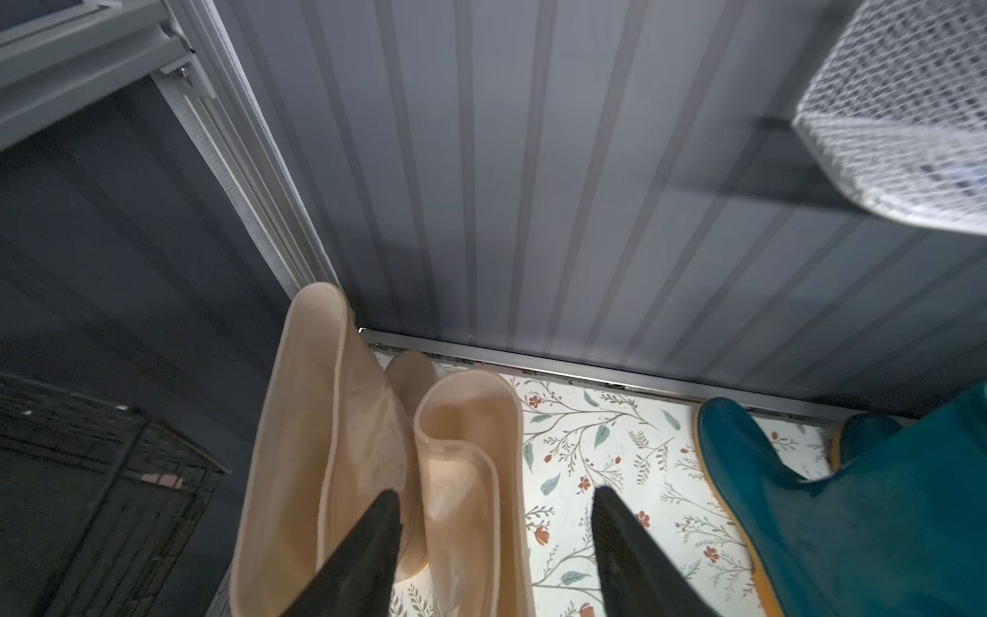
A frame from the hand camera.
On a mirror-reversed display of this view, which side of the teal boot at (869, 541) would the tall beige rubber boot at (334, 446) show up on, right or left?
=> Right.
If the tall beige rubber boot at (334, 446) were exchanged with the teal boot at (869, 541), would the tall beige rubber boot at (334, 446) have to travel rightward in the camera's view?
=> Yes.
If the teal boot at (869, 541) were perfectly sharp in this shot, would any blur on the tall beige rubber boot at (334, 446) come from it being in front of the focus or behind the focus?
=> In front of the focus.
